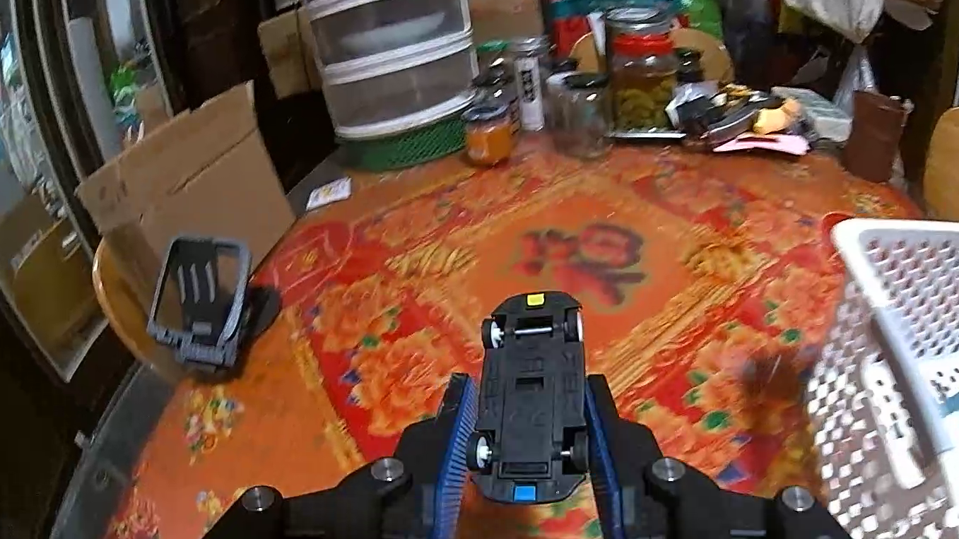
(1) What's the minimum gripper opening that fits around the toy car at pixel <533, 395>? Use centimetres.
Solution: roughly 2.8 cm
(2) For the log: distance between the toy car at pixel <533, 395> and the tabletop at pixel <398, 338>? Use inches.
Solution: Roughly 10.3 in.
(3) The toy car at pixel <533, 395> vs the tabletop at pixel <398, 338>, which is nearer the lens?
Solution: The toy car is the nearer one.
